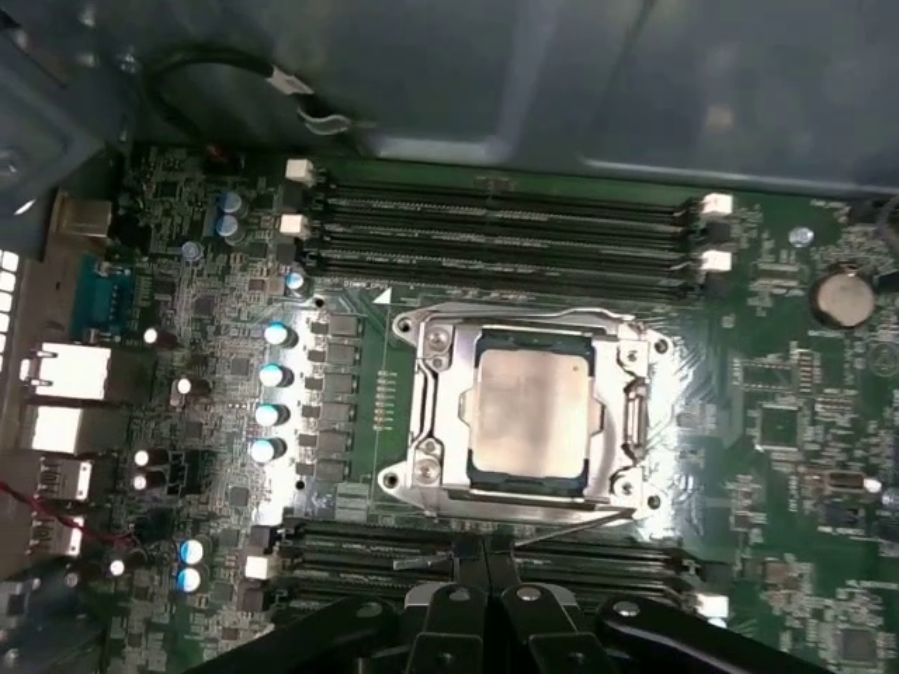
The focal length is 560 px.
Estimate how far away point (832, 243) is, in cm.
21.0
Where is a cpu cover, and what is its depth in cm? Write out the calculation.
Pixel: (437, 407)
Opposite edges: (412, 404), (646, 423)
Size in the image = sqrt((646 - 412)**2 + (423 - 404)**2) = 235 px
Physical size ~ 8.3 cm
Depth = focal length * physical size / size in the image = 560 * 8.3 / 235 = 19.8 cm
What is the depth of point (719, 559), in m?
0.196
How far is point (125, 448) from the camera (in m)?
0.198
